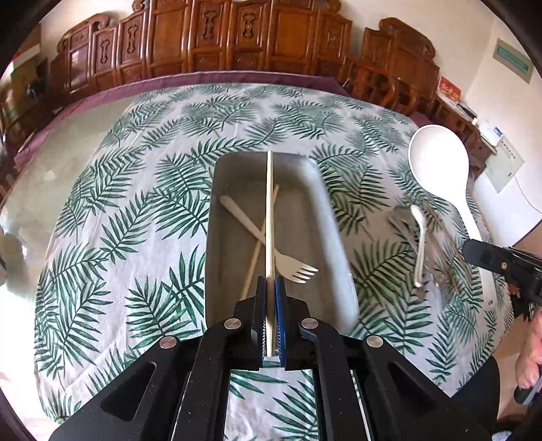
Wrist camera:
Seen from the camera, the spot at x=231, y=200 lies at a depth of 25.0 cm.
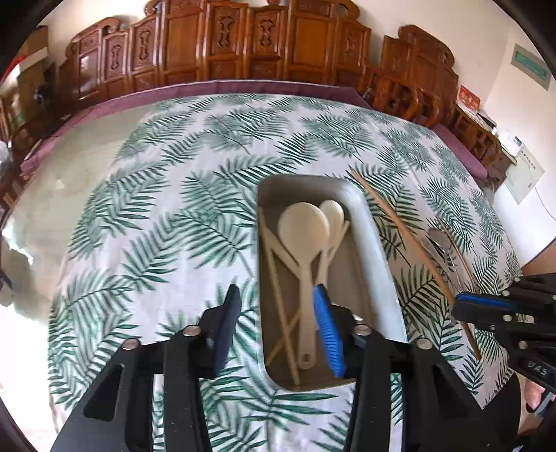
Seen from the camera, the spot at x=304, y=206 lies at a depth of 23.7 cm.
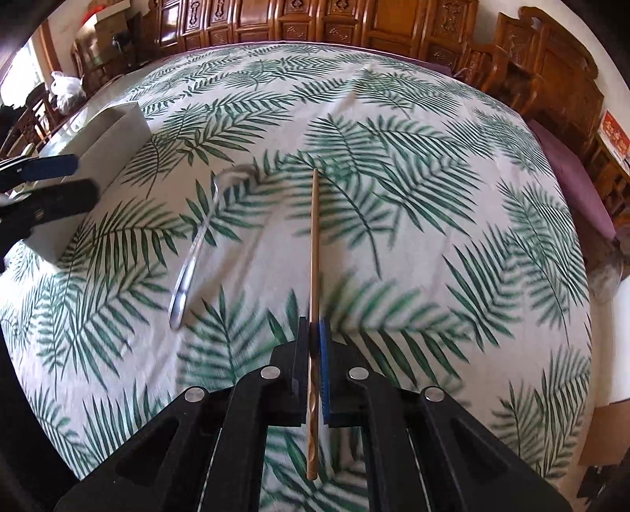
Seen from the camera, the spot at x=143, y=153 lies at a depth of 20.9 cm.
